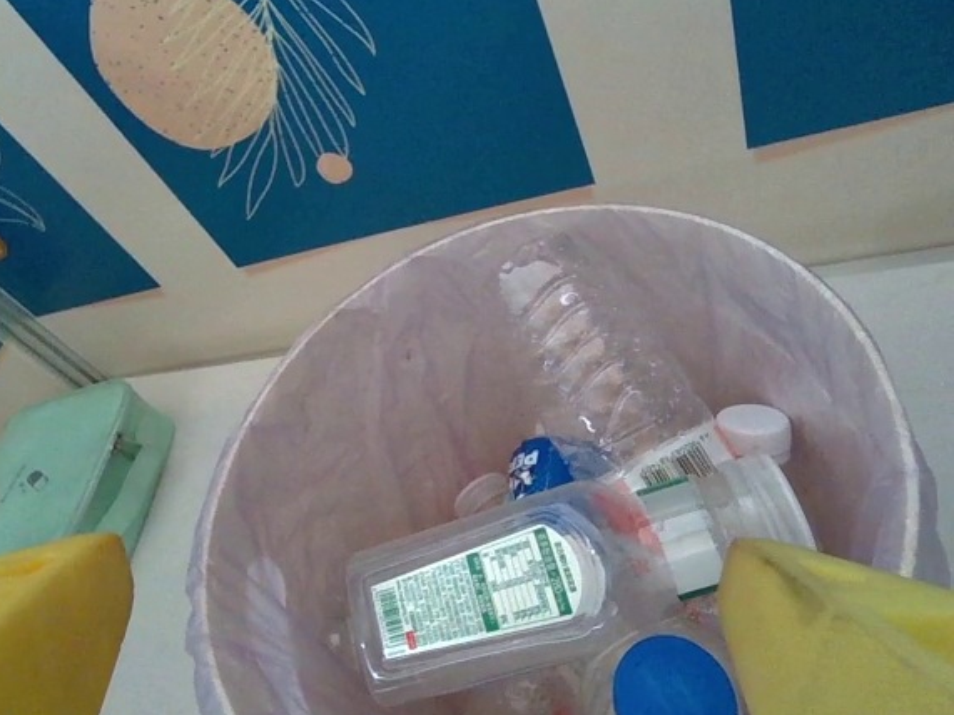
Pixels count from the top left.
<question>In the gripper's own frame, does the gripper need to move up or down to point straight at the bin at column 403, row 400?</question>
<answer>Down</answer>
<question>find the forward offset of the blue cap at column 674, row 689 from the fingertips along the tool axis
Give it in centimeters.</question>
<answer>3.8 cm</answer>
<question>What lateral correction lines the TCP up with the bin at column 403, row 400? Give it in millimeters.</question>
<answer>11 mm to the left</answer>
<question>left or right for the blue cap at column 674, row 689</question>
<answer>Right</answer>
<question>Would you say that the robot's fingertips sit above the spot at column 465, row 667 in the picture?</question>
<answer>Yes</answer>
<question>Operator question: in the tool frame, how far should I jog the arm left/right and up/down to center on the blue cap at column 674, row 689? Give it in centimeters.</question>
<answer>6.3 cm to the right / 8.2 cm down</answer>
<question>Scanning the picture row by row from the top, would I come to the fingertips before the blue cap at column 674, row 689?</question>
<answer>Yes</answer>
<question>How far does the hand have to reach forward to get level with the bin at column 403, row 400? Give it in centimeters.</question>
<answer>25.1 cm</answer>
